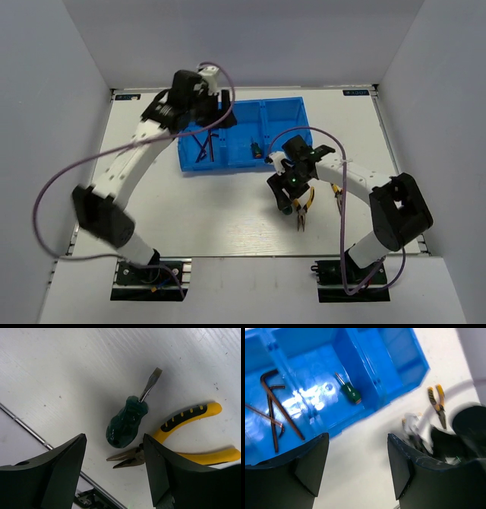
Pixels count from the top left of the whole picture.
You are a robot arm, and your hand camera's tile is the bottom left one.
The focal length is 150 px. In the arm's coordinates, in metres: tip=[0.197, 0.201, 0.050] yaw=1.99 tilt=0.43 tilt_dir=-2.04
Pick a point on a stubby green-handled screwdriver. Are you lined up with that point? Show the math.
Stubby green-handled screwdriver: at (125, 424)
Where the gripper would land: (117, 432)
Error right in the picture ≈ 0.009 m
Error up in the picture ≈ 0.009 m
Picture right, in the arm's axes = (cos(yaw), sin(yaw)) = (cos(1.99), sin(1.99)) = (-0.407, 0.913)
Picture up, in the arm's axes = (-sin(yaw), cos(yaw)) = (-0.913, -0.407)
Move = error right * picture right + error up * picture up = 0.009 * (-0.407, 0.913) + 0.009 * (-0.913, -0.407) = (-0.012, 0.005) m
Target = tip + move = (0.197, 0.201) + (-0.012, 0.005) = (0.185, 0.206) m
Distance to move = sqrt((-0.012)^2 + 0.005^2) = 0.013 m
Lined up (within 0.02 m)? 0.013 < 0.02, so yes
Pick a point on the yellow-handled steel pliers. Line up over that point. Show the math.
Yellow-handled steel pliers: at (192, 415)
Where the gripper would land: (117, 432)
Error right in the picture ≈ 0.071 m
Error up in the picture ≈ 0.023 m
Picture right, in the arm's axes = (cos(yaw), sin(yaw)) = (cos(1.99), sin(1.99)) = (-0.407, 0.913)
Picture up, in the arm's axes = (-sin(yaw), cos(yaw)) = (-0.913, -0.407)
Move = error right * picture right + error up * picture up = 0.071 * (-0.407, 0.913) + 0.023 * (-0.913, -0.407) = (-0.050, 0.055) m
Target = tip + move = (0.197, 0.201) + (-0.050, 0.055) = (0.147, 0.256) m
Distance to move = sqrt((-0.050)^2 + 0.055^2) = 0.074 m
Lined up before moving (within 0.02 m)? 0.074 >= 0.02, so no
